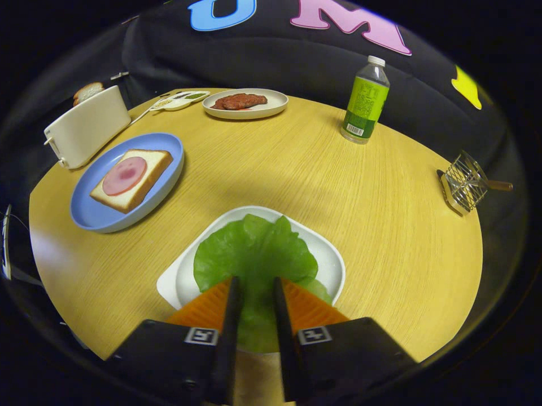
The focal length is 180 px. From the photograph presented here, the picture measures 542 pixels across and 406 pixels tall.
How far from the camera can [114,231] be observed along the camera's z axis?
0.17 m

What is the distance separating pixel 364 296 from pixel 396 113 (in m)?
0.57

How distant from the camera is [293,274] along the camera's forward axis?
0.477ft

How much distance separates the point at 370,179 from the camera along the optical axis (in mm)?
261

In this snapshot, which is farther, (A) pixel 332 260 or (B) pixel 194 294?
(A) pixel 332 260

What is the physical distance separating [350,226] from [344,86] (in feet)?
1.62

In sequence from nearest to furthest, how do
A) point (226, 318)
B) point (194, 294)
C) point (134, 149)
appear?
point (226, 318)
point (194, 294)
point (134, 149)

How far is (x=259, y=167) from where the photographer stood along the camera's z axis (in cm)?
25.5

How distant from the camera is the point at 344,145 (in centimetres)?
31.5

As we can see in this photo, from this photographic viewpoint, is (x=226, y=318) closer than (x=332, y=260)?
Yes

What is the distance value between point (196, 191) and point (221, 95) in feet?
1.22

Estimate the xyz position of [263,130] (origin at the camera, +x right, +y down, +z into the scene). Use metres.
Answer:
(-0.011, -0.157, 0.325)

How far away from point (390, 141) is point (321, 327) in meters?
0.47

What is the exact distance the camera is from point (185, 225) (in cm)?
18.7

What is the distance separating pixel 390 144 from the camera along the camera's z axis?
34.6cm

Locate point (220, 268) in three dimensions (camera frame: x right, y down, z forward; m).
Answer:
(-0.042, 0.064, 0.144)

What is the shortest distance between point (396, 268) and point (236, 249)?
0.617ft

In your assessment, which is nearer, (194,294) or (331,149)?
(194,294)

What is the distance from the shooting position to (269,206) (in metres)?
0.21

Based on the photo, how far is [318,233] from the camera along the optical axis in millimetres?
193

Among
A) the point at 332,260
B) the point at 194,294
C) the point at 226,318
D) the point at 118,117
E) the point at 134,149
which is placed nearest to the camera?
the point at 226,318

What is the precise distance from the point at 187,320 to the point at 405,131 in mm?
691

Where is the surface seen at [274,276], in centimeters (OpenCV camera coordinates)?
(0.3, 6.9, 14.2)
